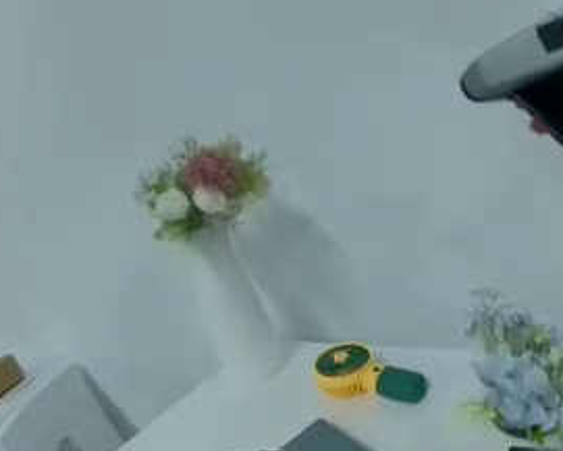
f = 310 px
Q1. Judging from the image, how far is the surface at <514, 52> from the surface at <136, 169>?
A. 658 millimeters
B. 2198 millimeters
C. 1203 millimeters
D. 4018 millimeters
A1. A

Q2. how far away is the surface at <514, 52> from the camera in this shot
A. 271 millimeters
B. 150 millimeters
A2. B

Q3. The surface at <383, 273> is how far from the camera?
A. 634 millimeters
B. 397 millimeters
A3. A

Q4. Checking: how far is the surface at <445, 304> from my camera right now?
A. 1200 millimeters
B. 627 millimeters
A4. B

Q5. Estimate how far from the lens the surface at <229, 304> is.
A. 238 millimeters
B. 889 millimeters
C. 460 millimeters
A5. C

